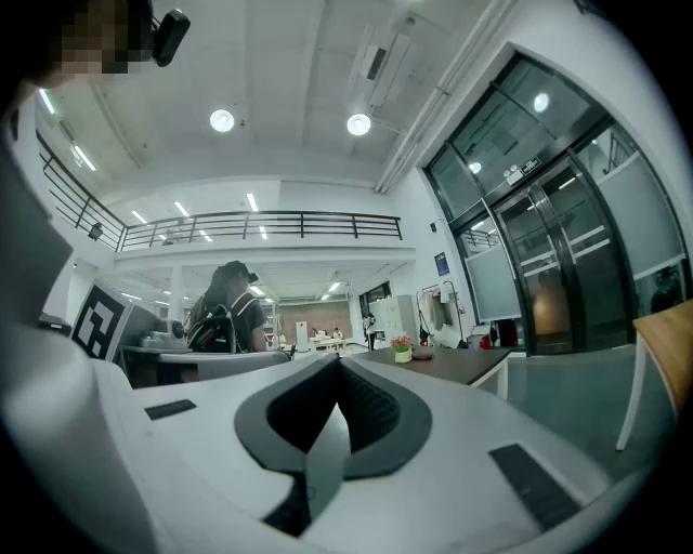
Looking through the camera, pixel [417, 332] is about 12.9 feet away.
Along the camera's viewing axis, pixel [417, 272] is 12.8 feet out.
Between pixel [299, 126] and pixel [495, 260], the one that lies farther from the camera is pixel [299, 126].
